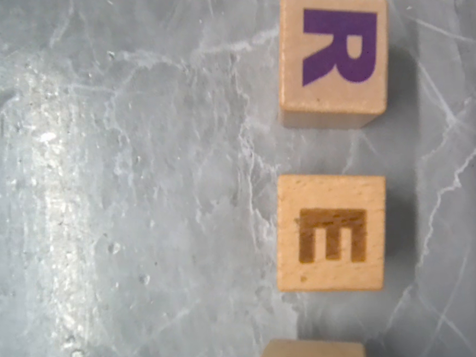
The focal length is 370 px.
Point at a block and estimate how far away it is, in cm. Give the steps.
Pixel: (334, 28)
Edges: (279, 60), (387, 61)
Size in the image = sqrt((387 - 279)^2 + (61 - 60)^2) = 108 px
True size: about 2.9 cm
Depth = focal length * true size / size in the image = 370 * 2.9 / 108 = 9.9 cm
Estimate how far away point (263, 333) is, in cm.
13.0
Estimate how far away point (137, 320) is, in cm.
12.6
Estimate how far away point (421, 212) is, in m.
0.13
